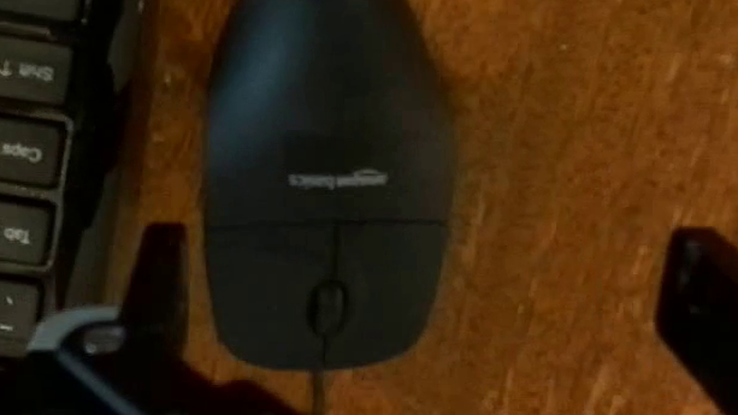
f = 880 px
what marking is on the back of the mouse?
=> it has a small, pale amazon basics logo that looks upside down from here.
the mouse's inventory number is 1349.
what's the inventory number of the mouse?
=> the mouse's inventory number is 1349.
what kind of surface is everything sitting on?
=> a brown wooden tabletop
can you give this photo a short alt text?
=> a black wired mouse lies beside a keyboard, with dark gripper fingers at the edges.
Estimate depth: the point at <567, 179>. (in millimetres) Just the number.
=> 244
